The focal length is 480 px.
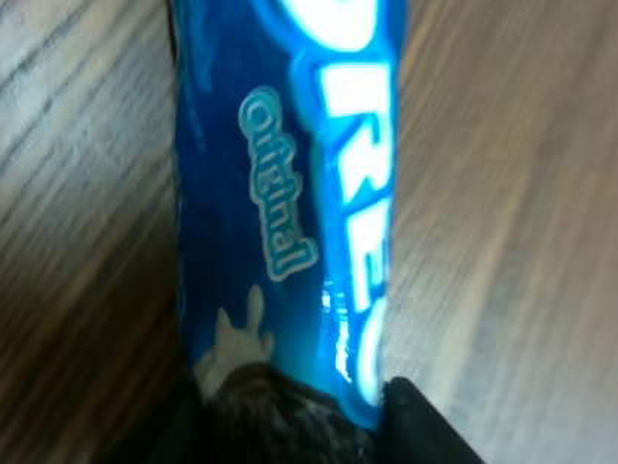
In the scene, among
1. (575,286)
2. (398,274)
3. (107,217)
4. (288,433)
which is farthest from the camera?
(575,286)

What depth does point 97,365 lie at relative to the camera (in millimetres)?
104

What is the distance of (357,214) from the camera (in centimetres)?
7.6

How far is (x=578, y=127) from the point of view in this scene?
0.521ft

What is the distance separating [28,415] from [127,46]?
82 millimetres

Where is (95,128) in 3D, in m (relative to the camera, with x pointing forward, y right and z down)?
(0.102, -0.046, -0.022)

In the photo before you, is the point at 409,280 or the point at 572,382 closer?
the point at 409,280

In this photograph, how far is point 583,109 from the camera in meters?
0.16

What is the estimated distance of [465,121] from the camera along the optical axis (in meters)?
0.14

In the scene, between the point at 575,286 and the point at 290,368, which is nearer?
the point at 290,368

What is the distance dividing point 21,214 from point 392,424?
0.08 m

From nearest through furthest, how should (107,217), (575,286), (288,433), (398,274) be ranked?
(288,433)
(107,217)
(398,274)
(575,286)

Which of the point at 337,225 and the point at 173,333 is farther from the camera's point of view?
the point at 173,333

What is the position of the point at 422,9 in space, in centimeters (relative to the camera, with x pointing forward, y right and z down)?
(13.3, 3.1, -6.1)

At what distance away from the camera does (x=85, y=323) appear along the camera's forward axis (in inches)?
4.04

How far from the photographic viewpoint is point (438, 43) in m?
0.14

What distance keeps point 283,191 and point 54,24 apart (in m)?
0.07

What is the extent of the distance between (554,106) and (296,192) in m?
0.12

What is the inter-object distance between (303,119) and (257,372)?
4.0cm

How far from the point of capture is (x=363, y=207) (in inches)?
3.01

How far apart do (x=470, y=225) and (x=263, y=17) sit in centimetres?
9.1

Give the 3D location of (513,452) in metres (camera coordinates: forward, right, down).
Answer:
(0.155, 0.064, 0.070)

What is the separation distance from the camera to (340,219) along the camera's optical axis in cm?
7.5
